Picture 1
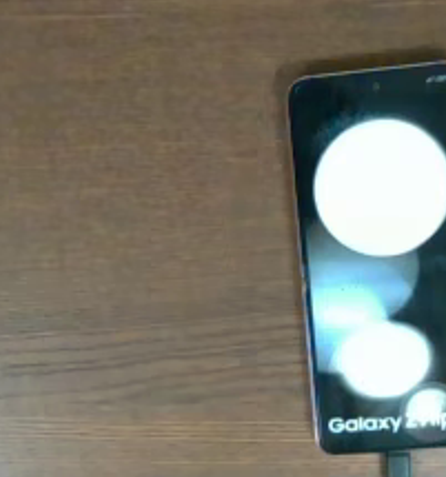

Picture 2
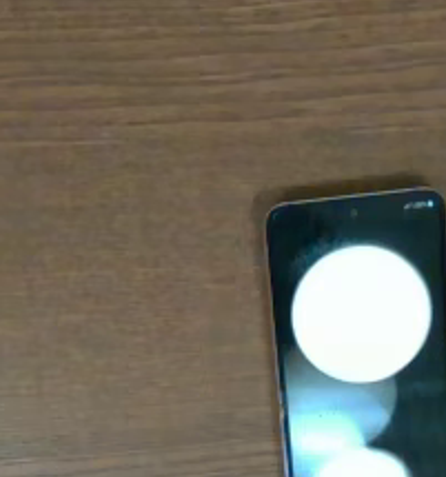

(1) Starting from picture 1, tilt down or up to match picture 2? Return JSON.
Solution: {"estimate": "up"}
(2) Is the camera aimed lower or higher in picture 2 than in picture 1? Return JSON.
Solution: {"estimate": "higher"}
